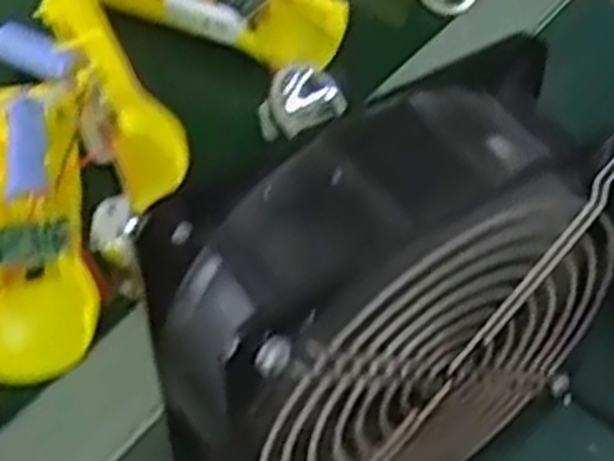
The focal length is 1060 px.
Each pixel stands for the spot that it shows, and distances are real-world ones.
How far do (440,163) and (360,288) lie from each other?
44 millimetres

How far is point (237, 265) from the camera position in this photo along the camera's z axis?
28.1 centimetres

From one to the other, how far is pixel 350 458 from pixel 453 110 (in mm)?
111

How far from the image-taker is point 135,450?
38.4 centimetres

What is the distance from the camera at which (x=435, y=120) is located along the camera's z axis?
297mm

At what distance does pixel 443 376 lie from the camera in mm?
326

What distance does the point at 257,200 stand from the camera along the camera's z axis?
0.938 feet

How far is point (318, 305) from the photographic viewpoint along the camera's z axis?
265mm

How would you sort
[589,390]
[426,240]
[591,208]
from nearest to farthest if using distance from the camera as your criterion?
[426,240]
[591,208]
[589,390]

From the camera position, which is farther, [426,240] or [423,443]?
[423,443]

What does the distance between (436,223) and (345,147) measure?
3.4cm

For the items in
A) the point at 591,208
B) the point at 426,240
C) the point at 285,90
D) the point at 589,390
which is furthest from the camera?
the point at 285,90

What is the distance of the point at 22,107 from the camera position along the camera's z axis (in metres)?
0.465

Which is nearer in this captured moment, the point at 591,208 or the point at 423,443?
the point at 591,208

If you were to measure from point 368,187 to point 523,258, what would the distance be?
5.9 centimetres

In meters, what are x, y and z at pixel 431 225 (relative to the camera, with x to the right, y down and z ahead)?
(0.032, -0.001, 0.275)

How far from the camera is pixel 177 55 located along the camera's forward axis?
52.9 centimetres

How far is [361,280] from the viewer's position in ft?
0.869

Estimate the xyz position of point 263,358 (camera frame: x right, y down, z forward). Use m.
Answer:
(-0.010, 0.031, 0.262)

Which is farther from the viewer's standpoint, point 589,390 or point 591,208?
point 589,390

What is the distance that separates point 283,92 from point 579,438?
19.1 centimetres

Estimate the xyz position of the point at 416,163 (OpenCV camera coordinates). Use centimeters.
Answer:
(3.0, -1.8, 28.5)
